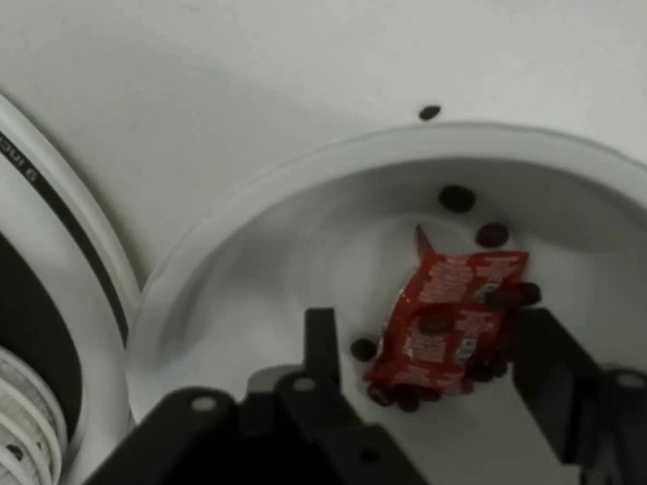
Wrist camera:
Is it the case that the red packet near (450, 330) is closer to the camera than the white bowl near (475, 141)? No
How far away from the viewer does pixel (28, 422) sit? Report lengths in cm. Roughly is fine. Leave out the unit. 20
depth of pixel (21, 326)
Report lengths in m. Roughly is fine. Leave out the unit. 0.19
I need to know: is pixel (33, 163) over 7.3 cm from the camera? Yes
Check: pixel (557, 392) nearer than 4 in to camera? No
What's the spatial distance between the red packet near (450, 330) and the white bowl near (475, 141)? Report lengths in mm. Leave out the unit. 89
